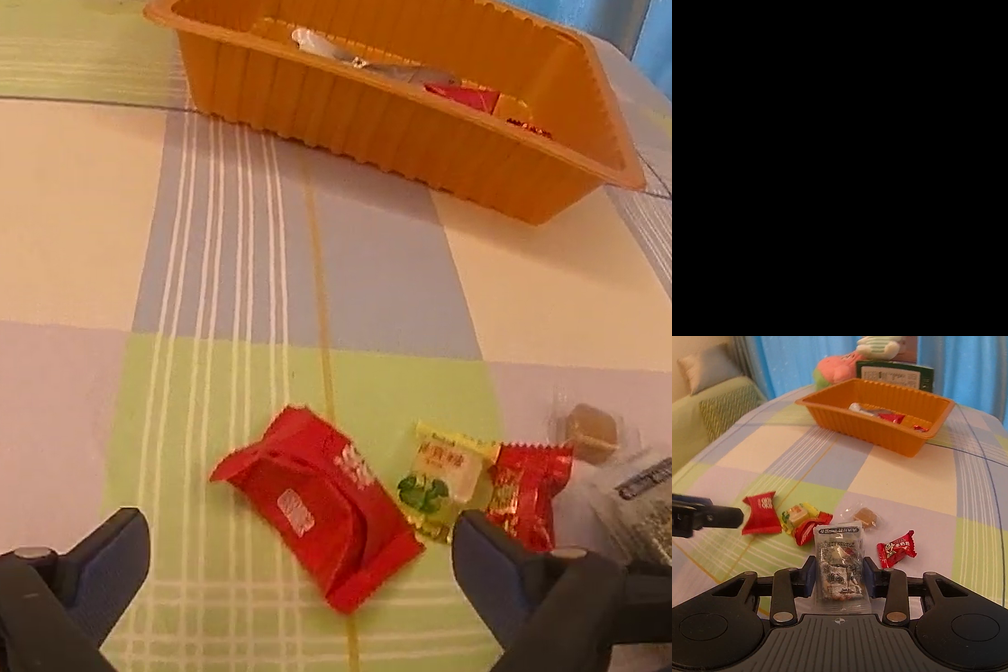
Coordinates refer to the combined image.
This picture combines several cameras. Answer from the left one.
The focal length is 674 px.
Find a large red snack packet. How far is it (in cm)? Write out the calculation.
Location: (323, 509)
Edges: (259, 438), (391, 578)
Size in pixels = sqrt((391 - 259)^2 + (578 - 438)^2) = 192 px
Actual size: about 6.0 cm
Distance = focal length * actual size / size in pixels = 674 * 6.0 / 192 = 21.1 cm
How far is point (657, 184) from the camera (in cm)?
45.6
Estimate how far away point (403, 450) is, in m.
0.244
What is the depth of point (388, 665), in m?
0.187
